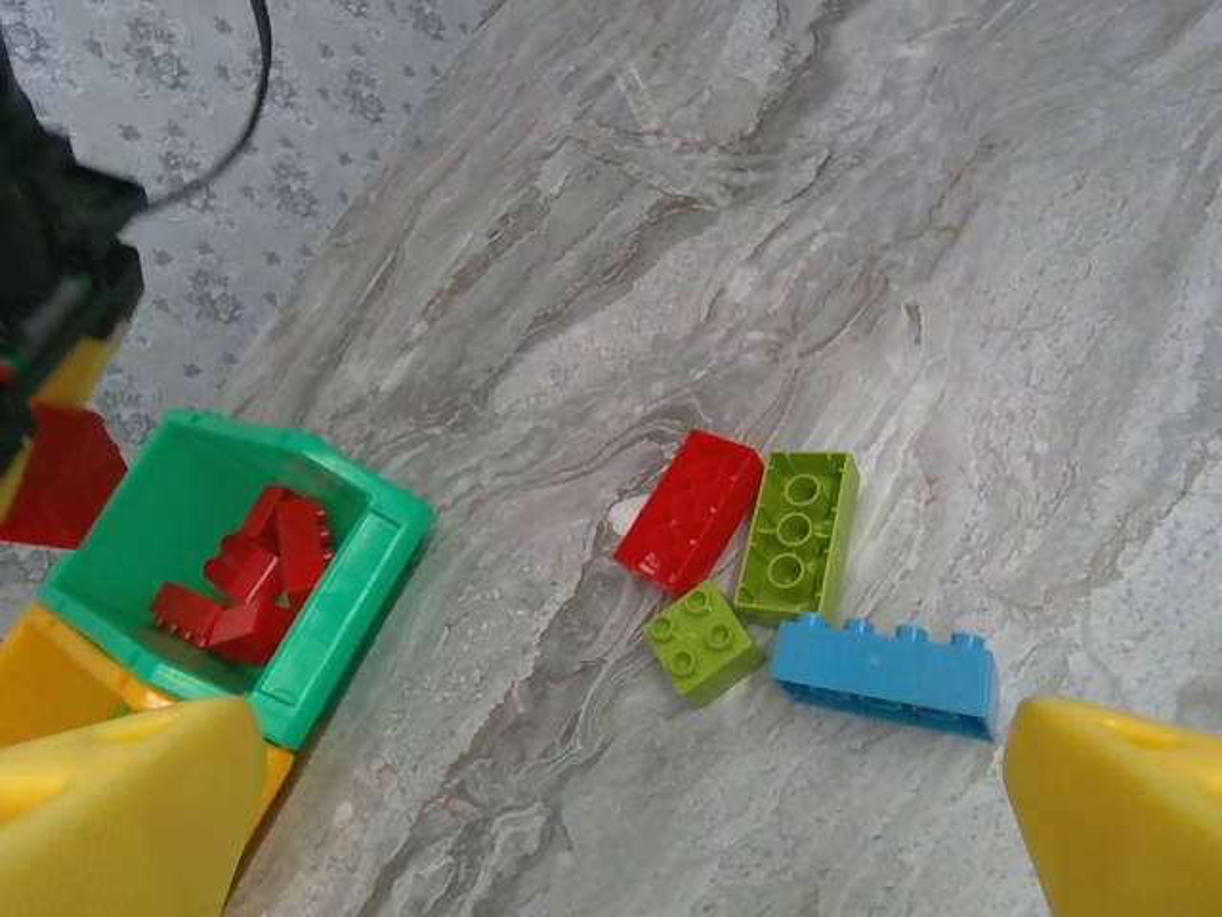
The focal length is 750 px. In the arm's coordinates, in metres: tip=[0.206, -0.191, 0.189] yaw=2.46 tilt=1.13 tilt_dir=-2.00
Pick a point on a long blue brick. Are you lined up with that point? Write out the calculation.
Long blue brick: pixel (886, 669)
Spot straight below the gripper: (911, 887)
Offset right in the image ~ 0.011 m, ignoring height (the point only appears left of the landing spot because of the viewpoint)
Offset up in the image ~ 0.054 m
Image right, in the arm's axes = (cos(yaw), sin(yaw)) = (cos(2.46), sin(2.46)) = (-0.777, 0.630)
Image up, in the arm's axes = (-sin(yaw), cos(yaw)) = (-0.630, -0.777)
Move = offset right * image right + offset up * image up = 0.011 * (-0.777, 0.630) + 0.054 * (-0.630, -0.777) = (-0.043, -0.035) m
New position = tip + move = (0.206, -0.191) + (-0.043, -0.035) = (0.163, -0.226) m
Distance to move = sqrt((-0.043)**2 + (-0.035)**2) = 0.055 m
Lined up (within 0.02 m)? 0.055 >= 0.02, so no
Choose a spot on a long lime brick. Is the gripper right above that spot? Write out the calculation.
Long lime brick: pixel (799, 533)
Spot straight below the gripper: (911, 887)
Offset right in the image ~ -0.014 m
Offset up in the image ~ 0.115 m
Image right, in the arm's axes = (cos(yaw), sin(yaw)) = (cos(2.46), sin(2.46)) = (-0.777, 0.630)
Image up, in the arm's axes = (-sin(yaw), cos(yaw)) = (-0.630, -0.777)
Move = offset right * image right + offset up * image up = -0.014 * (-0.777, 0.630) + 0.115 * (-0.630, -0.777) = (-0.062, -0.098) m
New position = tip + move = (0.206, -0.191) + (-0.062, -0.098) = (0.144, -0.289) m
Distance to move = sqrt((-0.062)**2 + (-0.098)**2) = 0.116 m
Lined up (within 0.02 m)? 0.116 >= 0.02, so no
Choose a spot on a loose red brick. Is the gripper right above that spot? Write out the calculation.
Loose red brick: pixel (690, 511)
Spot straight below the gripper: (911, 887)
Offset right in the image ~ -0.053 m
Offset up in the image ~ 0.132 m
Image right, in the arm's axes = (cos(yaw), sin(yaw)) = (cos(2.46), sin(2.46)) = (-0.777, 0.630)
Image up, in the arm's axes = (-sin(yaw), cos(yaw)) = (-0.630, -0.777)
Move = offset right * image right + offset up * image up = -0.053 * (-0.777, 0.630) + 0.132 * (-0.630, -0.777) = (-0.042, -0.136) m
New position = tip + move = (0.206, -0.191) + (-0.042, -0.136) = (0.164, -0.327) m
Distance to move = sqrt((-0.042)**2 + (-0.136)**2) = 0.142 m
Lined up (within 0.02 m)? 0.142 >= 0.02, so no
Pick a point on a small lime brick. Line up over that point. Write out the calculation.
Small lime brick: pixel (705, 639)
Spot straight below the gripper: (911, 887)
Offset right in the image ~ -0.049 m
Offset up in the image ~ 0.076 m
Image right, in the arm's axes = (cos(yaw), sin(yaw)) = (cos(2.46), sin(2.46)) = (-0.777, 0.630)
Image up, in the arm's axes = (-sin(yaw), cos(yaw)) = (-0.630, -0.777)
Move = offset right * image right + offset up * image up = -0.049 * (-0.777, 0.630) + 0.076 * (-0.630, -0.777) = (-0.010, -0.090) m
New position = tip + move = (0.206, -0.191) + (-0.010, -0.090) = (0.196, -0.281) m
Distance to move = sqrt((-0.010)**2 + (-0.090)**2) = 0.091 m
Already lined up (within 0.02 m)? 0.091 >= 0.02, so no
